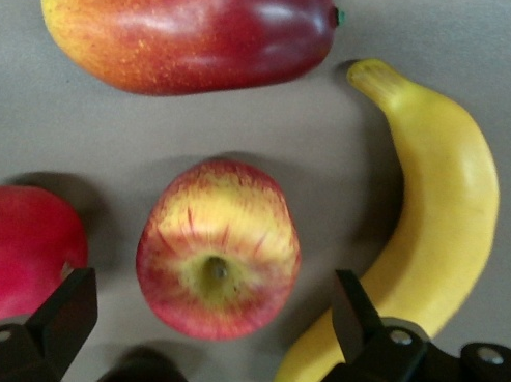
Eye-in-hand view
1. Seen from the reverse side of a transparent slide of this photo, which side of the banana is the apple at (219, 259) on: right or left?
A. left
B. right
B. right
2. With a barrier placed midway between the banana and the apple, which side of it in the image, right or left, would the arm reach to grab the apple?
A. right
B. left
B. left
